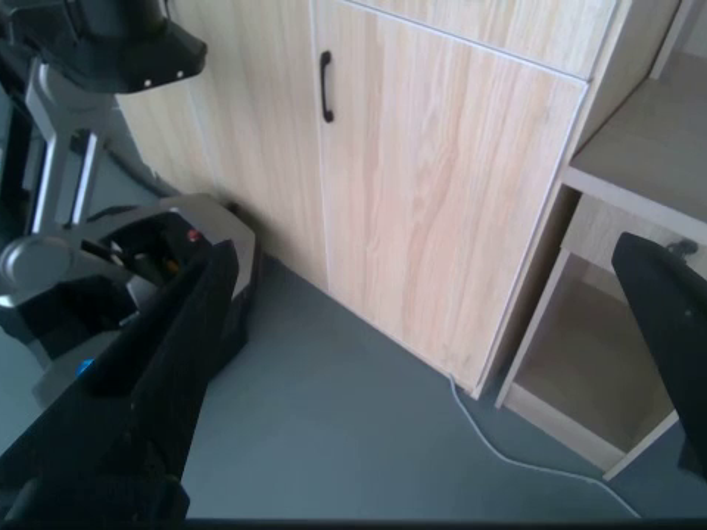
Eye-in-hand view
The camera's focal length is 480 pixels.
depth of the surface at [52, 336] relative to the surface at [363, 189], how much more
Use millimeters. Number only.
214

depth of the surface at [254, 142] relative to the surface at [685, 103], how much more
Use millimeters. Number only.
325

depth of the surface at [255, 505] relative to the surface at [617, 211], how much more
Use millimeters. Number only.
351

